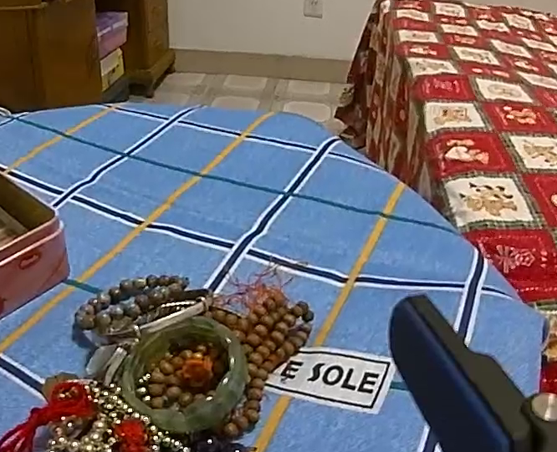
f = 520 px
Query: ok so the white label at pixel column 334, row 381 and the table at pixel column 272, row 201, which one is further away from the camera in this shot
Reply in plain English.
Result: Of the white label at pixel column 334, row 381 and the table at pixel column 272, row 201, the one sitting further away is the table.
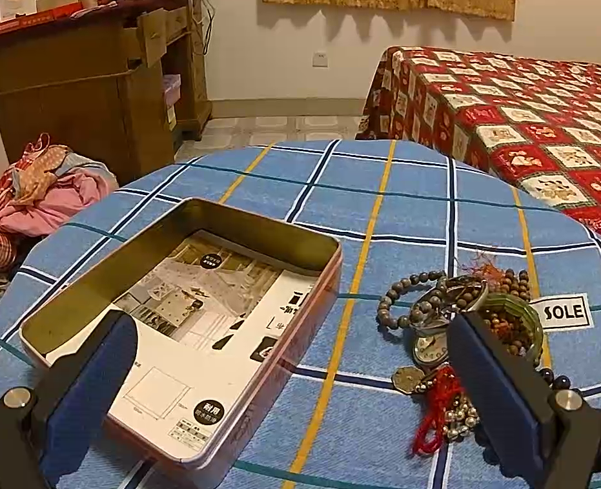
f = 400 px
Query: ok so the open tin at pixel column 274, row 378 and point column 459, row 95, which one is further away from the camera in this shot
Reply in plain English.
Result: Of the open tin at pixel column 274, row 378 and point column 459, row 95, the one sitting further away is point column 459, row 95.
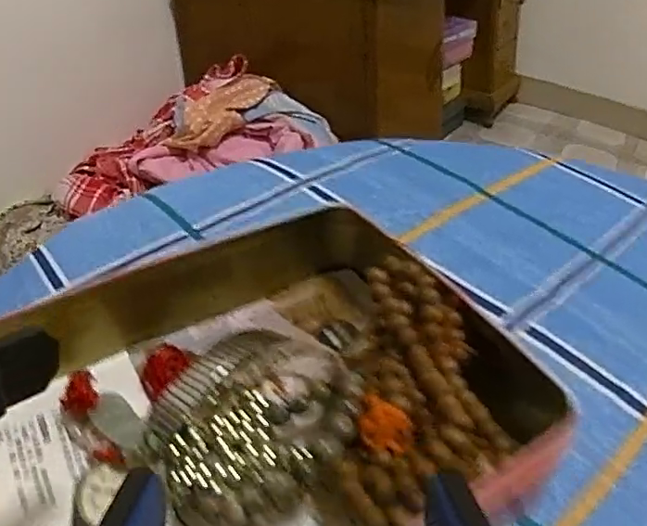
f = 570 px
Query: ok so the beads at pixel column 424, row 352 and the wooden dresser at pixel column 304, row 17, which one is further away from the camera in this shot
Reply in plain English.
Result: Of the beads at pixel column 424, row 352 and the wooden dresser at pixel column 304, row 17, the one sitting further away is the wooden dresser.
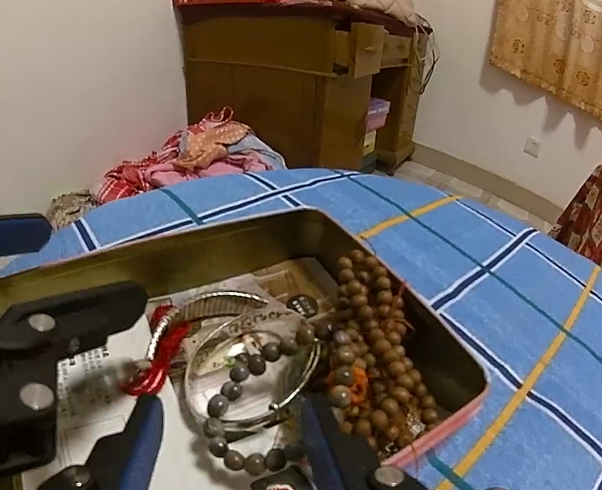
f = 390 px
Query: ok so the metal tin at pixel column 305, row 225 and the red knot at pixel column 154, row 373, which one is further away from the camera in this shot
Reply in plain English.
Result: Of the metal tin at pixel column 305, row 225 and the red knot at pixel column 154, row 373, the one sitting further away is the metal tin.
